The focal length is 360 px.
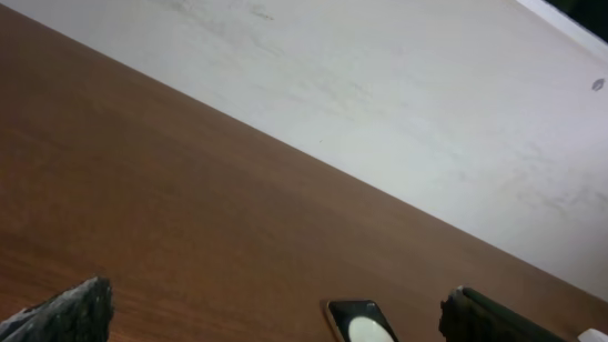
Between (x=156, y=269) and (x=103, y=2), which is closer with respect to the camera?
(x=156, y=269)

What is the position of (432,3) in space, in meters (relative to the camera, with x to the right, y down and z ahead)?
(0.187, -0.245, 0.540)

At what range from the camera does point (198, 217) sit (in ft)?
1.212

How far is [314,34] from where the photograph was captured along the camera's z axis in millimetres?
555

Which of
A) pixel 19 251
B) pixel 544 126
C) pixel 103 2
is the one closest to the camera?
pixel 19 251

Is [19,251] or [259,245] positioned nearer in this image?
[19,251]

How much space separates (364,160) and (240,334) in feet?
1.433

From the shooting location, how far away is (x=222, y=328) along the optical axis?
0.280 metres

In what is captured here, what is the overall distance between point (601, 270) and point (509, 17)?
2.007 feet

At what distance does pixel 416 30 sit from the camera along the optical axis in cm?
55.7

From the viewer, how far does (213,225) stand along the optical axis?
14.60 inches

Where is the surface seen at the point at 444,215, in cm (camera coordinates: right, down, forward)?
(27.6, 8.9, 72.5)

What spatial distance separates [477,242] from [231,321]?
1.967 ft

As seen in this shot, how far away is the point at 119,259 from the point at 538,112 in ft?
2.187

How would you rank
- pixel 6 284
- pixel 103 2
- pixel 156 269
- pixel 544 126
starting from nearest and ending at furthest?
pixel 6 284
pixel 156 269
pixel 103 2
pixel 544 126

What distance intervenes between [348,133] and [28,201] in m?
0.476

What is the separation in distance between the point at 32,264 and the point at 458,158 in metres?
0.638

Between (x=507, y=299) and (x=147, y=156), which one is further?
(x=507, y=299)

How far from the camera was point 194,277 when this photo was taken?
1.002 feet

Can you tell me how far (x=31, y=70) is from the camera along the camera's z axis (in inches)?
16.68

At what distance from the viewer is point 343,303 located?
0.369 meters

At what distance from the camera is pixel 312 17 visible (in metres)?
0.543

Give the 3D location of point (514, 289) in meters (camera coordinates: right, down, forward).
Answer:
(0.366, 0.206, 0.641)
